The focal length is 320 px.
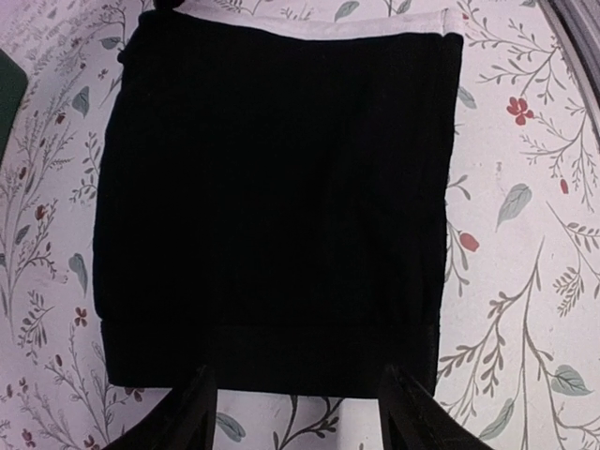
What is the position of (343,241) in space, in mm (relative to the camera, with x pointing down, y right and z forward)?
(9, 20, 136)

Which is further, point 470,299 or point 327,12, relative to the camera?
point 327,12

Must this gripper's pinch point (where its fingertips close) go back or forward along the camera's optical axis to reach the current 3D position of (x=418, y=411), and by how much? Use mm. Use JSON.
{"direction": "back", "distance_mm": 29}

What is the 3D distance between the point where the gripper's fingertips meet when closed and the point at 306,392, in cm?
4.2

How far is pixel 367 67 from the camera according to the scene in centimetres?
15.5

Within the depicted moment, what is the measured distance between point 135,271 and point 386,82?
0.518 ft

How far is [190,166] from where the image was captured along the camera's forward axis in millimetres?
151

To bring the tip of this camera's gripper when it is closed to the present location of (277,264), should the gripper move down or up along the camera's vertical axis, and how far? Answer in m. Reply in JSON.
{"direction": "up", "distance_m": 0.032}

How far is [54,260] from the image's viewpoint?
6.57 inches

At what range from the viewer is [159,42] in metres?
0.168

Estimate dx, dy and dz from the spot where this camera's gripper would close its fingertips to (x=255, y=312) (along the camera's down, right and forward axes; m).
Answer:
(-0.011, -0.019, 0.042)

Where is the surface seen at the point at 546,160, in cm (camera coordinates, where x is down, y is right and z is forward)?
(-3.2, 13.4, 13.5)

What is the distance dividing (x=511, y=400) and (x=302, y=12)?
9.96 inches

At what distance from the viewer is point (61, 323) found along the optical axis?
0.511 ft

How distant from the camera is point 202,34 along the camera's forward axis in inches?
6.55

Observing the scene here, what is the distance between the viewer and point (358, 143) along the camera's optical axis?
0.142 m

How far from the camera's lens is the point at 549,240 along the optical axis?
12.6 cm

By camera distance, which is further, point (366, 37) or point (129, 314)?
point (366, 37)

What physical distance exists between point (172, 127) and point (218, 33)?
6.7 centimetres

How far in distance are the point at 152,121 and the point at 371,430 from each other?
0.190m

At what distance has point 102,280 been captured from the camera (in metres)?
0.142

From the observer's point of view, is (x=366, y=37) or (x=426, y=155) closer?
(x=426, y=155)

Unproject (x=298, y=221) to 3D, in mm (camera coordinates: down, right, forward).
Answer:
(1, 1, 141)

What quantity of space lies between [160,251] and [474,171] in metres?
0.158

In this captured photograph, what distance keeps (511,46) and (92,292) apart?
0.300m
